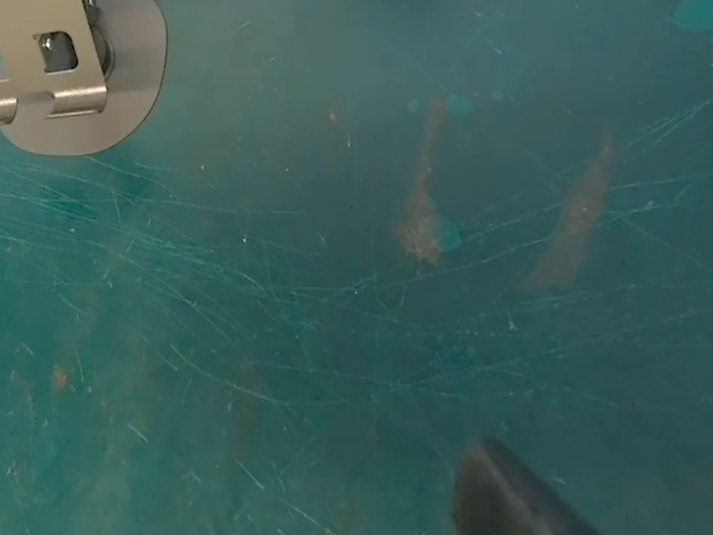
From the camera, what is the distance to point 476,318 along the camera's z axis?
9.73 inches

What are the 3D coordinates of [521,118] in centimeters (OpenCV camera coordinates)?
(5.5, -5.0, 26.4)

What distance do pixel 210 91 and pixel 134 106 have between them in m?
0.03

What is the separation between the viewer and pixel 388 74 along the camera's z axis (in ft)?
0.89

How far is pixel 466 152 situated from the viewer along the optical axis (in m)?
0.26

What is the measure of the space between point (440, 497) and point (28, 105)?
0.18 m

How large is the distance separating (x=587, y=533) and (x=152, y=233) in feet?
0.63

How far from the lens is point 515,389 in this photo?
0.793 feet

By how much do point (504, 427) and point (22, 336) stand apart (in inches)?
6.37

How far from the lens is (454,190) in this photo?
25.8 centimetres

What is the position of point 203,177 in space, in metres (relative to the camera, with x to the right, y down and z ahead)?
(-0.057, -0.032, 0.262)

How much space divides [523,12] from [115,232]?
17.2cm

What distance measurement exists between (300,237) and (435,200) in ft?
0.15

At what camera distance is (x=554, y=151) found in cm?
26.1

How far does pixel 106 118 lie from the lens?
0.27 metres

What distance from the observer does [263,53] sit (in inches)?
10.82

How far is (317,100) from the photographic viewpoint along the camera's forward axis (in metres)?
0.27

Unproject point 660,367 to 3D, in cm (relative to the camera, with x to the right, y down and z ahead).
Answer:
(8.0, 2.2, 24.3)
